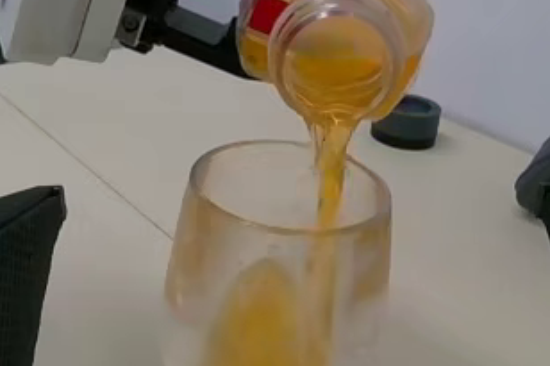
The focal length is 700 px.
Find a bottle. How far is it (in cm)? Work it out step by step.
Pixel: (329, 33)
Edges: (238, 17), (415, 71)
Apparent size = √((415 - 238)² + (71 - 17)²) = 185 px
Physical size ≈ 6.0 cm
Depth = focal length × physical size / apparent size = 700 × 6.0 / 185 = 22.7 cm
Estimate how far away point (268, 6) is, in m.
0.222
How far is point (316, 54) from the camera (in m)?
0.213
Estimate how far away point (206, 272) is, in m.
0.215
